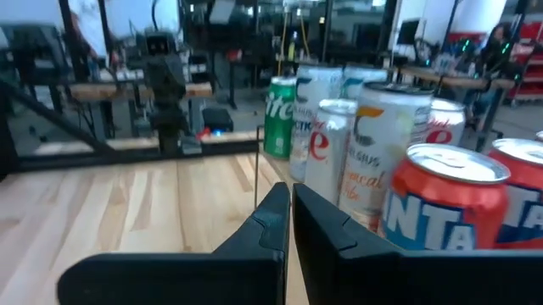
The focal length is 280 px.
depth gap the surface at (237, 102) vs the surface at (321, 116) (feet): 14.3
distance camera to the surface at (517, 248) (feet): 0.6
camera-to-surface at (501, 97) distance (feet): 9.3
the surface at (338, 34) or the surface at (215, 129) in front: surface at (215, 129)
